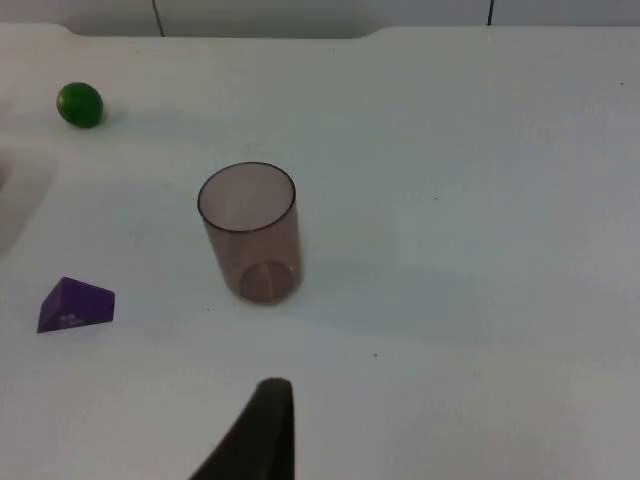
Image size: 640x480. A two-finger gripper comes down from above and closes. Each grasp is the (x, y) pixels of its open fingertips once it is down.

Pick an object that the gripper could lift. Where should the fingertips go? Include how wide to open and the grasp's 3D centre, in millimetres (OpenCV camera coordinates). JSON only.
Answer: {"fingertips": [[191, 237], [313, 211]], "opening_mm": 90, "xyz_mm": [-47, -24, 440]}

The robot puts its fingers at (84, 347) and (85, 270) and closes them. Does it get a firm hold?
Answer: Yes

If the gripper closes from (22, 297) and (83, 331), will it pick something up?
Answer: No

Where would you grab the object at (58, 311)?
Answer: [[39, 346], [94, 273]]

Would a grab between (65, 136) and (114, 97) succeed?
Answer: Yes

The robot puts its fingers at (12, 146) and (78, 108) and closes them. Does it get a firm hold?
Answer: No

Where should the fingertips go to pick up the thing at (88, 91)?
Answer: [[45, 129], [120, 98]]

